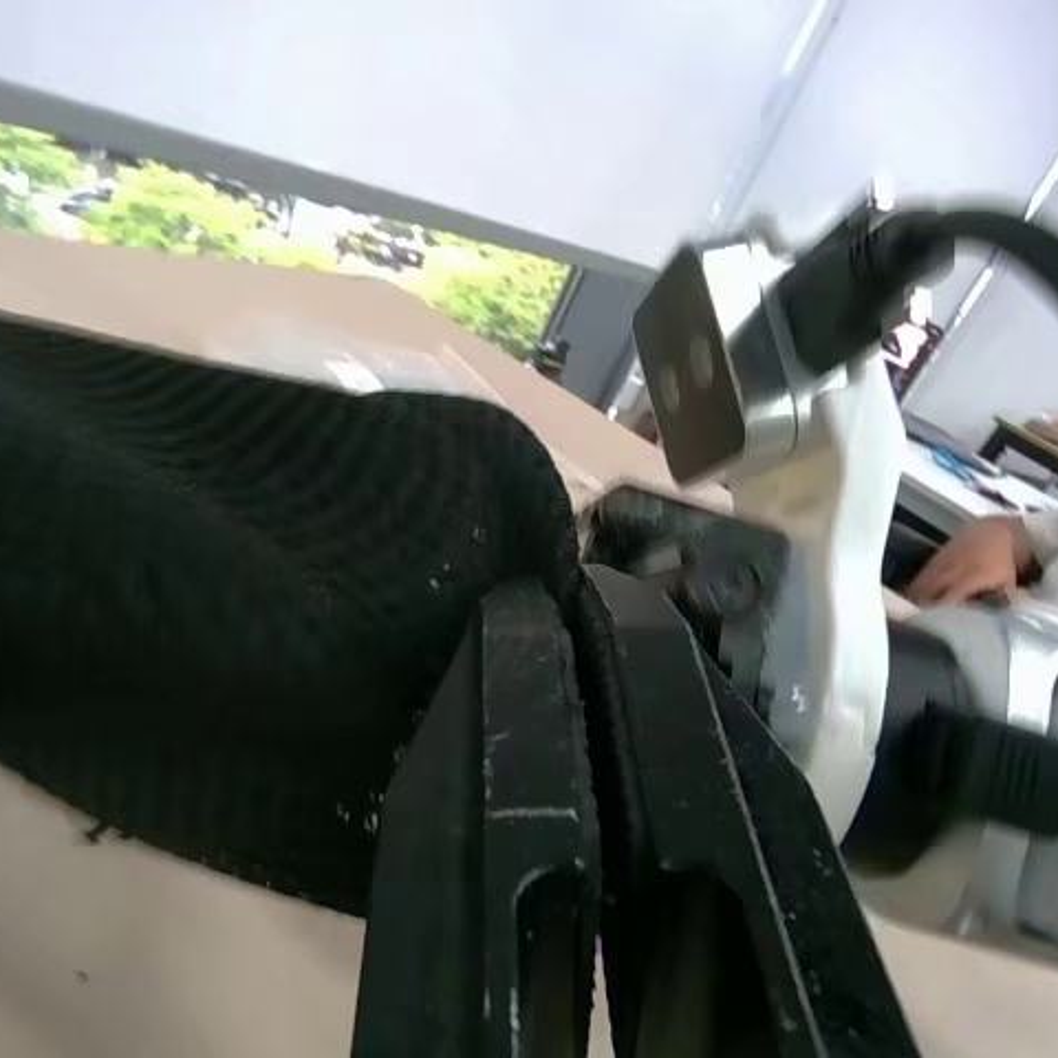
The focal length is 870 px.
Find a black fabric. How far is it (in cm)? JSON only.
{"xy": [177, 583], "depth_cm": 9.5}
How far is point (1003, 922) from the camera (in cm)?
13.7
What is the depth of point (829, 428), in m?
0.133
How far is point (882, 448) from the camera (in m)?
0.135
